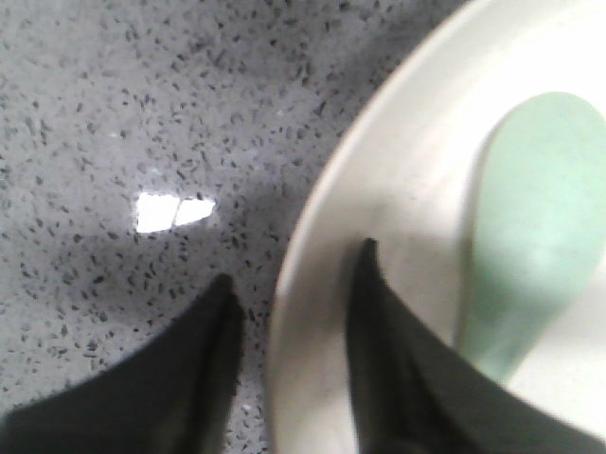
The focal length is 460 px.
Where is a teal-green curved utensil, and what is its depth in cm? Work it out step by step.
Location: (540, 229)
Edge pixels: (525, 354), (556, 93)
Size in the image = sqrt((556 - 525)**2 + (354 - 93)**2) = 263 px
Physical size ~ 7.2 cm
Distance from the camera = focal length * physical size / size in the image = 460 * 7.2 / 263 = 12.6 cm
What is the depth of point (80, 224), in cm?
13.0
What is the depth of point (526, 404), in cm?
6.9
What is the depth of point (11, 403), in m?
0.137
